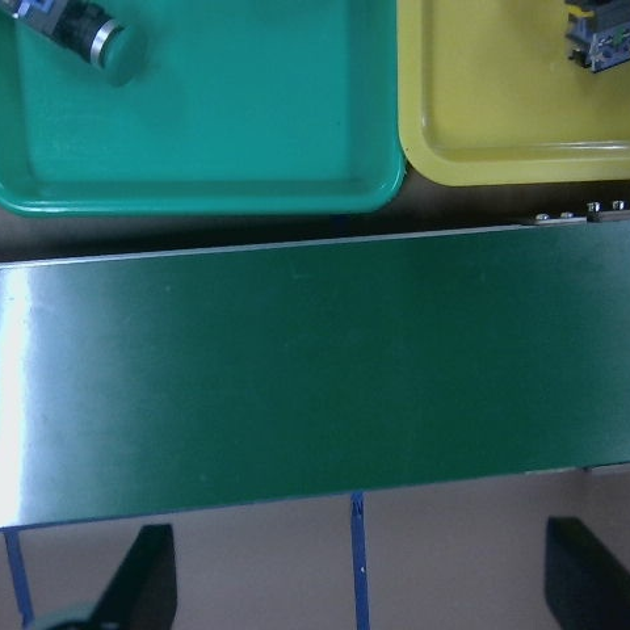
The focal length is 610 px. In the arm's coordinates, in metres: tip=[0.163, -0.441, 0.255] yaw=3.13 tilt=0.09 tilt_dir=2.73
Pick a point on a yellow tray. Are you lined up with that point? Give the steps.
Yellow tray: pixel (496, 105)
Where the gripper would land: (306, 368)
Error right in the image ≈ 0.132 m
Error up in the image ≈ 0.155 m
Image right, in the arm's axes = (cos(yaw), sin(yaw)) = (cos(3.13), sin(3.13)) = (-1.000, 0.012)
Image up, in the arm's axes = (-sin(yaw), cos(yaw)) = (-0.012, -1.000)
Move = error right · image right + error up · image up = 0.132 · (-1.000, 0.012) + 0.155 · (-0.012, -1.000) = (-0.134, -0.153) m
New position = tip + move = (0.163, -0.441) + (-0.134, -0.153) = (0.029, -0.594) m
Distance to move = √((-0.134)² + (-0.153)²) = 0.203 m
Lined up (within 0.02 m)? 0.203 ≥ 0.02, so no
